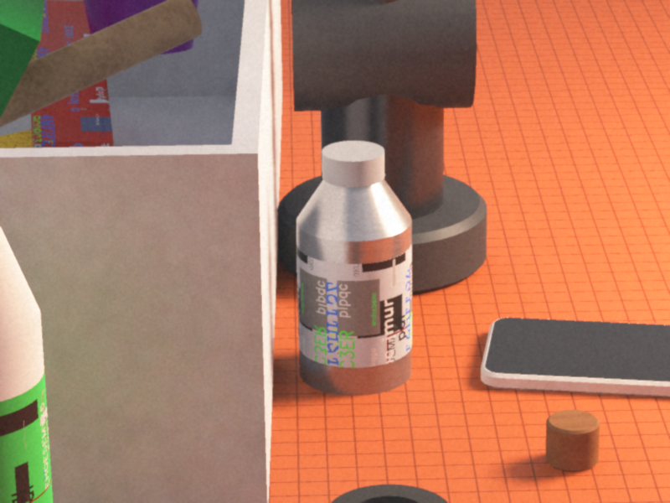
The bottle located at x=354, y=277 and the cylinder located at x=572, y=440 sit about 5.4 inches from each other.
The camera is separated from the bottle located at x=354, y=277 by 44.7 inches.
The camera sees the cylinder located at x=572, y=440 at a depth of 42.3 inches.
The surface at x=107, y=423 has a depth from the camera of 40.3 inches.
